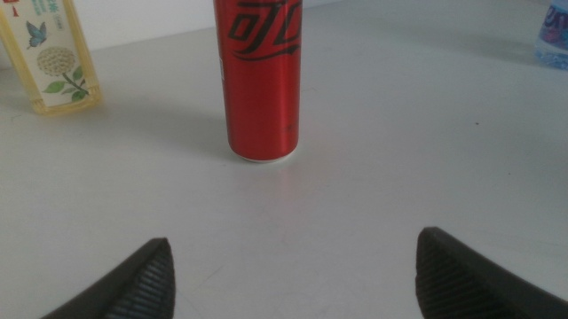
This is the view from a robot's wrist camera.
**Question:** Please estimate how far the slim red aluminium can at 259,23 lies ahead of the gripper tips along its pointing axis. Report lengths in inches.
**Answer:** ~5.8 inches

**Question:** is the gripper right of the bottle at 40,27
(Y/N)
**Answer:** Y

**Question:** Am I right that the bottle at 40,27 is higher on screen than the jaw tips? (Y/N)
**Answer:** Y

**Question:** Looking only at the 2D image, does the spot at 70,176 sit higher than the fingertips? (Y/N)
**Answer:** Y

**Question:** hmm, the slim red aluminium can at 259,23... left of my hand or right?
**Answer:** left

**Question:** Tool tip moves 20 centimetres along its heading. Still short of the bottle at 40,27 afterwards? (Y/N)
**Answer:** Y

